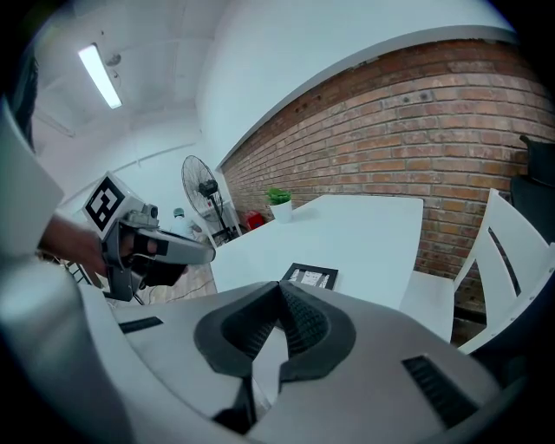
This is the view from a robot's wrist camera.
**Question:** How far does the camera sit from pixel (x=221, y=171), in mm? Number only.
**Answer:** 2667

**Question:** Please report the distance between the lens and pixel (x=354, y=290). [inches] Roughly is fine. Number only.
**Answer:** 8

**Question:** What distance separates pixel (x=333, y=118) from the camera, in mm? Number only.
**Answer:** 613

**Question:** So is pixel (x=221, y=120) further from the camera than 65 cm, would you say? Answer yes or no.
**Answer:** Yes

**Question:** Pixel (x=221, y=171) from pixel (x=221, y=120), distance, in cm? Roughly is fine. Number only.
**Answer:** 136

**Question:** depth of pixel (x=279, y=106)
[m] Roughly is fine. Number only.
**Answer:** 0.74

